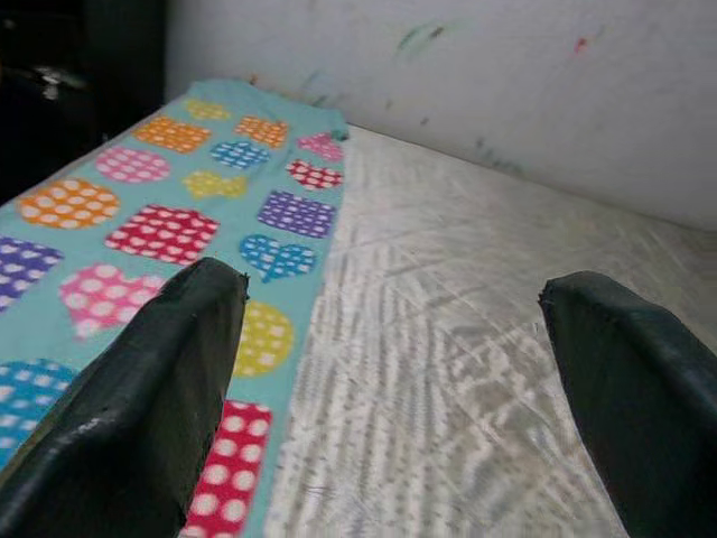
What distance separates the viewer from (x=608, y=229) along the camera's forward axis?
1.229 metres

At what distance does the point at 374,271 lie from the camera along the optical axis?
2.529 feet

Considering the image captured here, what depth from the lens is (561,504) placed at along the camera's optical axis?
1.655 ft

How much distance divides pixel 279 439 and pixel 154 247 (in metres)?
0.357

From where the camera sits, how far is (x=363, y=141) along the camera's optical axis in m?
1.247

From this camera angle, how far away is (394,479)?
478mm

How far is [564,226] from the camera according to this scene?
1.159 metres

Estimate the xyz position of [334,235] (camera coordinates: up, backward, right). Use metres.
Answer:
(0.053, -0.828, -0.046)

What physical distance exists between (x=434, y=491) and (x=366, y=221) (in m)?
0.537

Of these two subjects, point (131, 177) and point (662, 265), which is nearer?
point (131, 177)

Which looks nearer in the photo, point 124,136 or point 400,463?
point 400,463

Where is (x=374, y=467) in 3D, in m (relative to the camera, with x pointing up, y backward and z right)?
(-0.215, -0.482, 0.016)

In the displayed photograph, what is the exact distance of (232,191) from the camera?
2.788ft

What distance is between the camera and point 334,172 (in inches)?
41.09

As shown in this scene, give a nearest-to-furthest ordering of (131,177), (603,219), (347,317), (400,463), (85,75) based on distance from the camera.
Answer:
(400,463)
(347,317)
(131,177)
(85,75)
(603,219)

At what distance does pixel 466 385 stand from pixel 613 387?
567 millimetres

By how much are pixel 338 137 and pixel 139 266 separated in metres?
0.706

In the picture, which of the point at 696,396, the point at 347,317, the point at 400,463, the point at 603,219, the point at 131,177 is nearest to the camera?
the point at 696,396

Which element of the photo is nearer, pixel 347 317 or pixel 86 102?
pixel 347 317

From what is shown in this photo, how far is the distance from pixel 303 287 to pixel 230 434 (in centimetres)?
26.4

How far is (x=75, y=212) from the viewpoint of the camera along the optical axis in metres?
0.680

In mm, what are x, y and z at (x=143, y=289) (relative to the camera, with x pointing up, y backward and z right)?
(-32, -596, -283)

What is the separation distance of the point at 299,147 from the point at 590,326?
1.057 m
